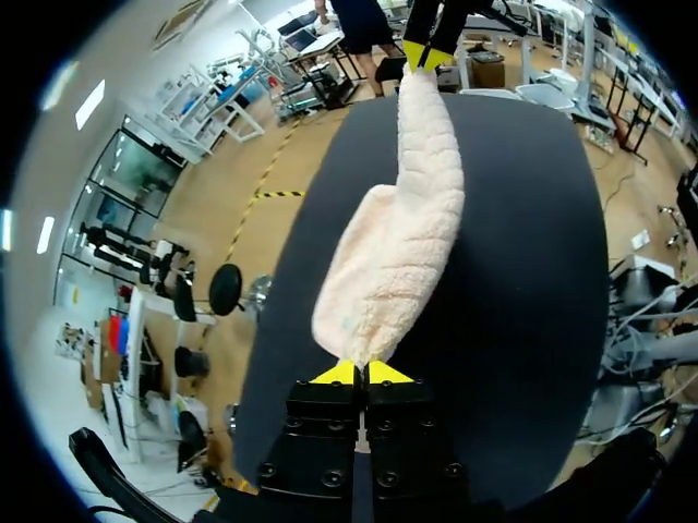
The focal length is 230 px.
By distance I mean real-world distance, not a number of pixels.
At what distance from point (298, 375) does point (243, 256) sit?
57.89 inches

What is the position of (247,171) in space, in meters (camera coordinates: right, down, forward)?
(-1.134, -1.005, 2.013)

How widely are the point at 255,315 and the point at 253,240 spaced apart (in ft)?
1.989

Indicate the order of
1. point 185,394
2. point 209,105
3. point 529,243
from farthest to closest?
point 209,105
point 185,394
point 529,243

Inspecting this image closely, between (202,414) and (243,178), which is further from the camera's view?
(243,178)

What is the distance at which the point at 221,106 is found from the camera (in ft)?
5.449

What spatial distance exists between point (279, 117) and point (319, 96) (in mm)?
615

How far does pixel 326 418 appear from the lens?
7.0cm

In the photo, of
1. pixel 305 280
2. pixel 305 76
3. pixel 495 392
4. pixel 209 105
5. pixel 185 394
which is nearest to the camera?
pixel 495 392

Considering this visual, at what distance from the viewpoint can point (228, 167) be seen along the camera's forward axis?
2.252 meters

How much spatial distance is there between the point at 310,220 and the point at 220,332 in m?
1.425

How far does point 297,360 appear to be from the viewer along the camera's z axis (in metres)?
0.399

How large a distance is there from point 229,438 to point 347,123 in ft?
6.389

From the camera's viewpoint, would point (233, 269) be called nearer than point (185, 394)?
Yes

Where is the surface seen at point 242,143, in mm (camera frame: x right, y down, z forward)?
(-1456, -1599, 2333)

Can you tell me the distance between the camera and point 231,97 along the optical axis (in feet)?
5.333

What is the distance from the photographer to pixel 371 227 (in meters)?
0.410

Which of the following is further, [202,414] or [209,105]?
[209,105]

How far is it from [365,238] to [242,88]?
259.2 centimetres

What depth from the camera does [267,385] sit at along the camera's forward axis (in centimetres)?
40.2

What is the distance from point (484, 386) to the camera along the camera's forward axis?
27.7 centimetres

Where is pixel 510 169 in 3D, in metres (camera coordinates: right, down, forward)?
(0.303, -0.200, 0.354)

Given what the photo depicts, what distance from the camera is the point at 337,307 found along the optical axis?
0.393m
